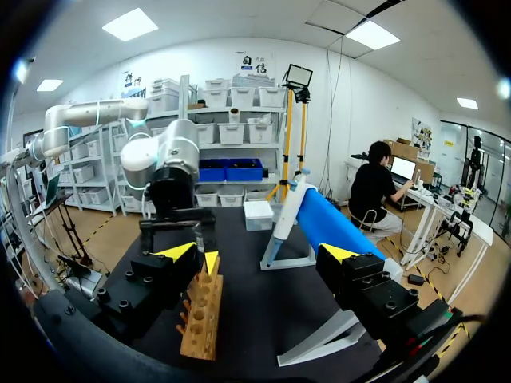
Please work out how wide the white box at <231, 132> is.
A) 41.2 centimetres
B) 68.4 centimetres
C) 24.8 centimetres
C

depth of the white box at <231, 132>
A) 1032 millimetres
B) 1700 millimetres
B

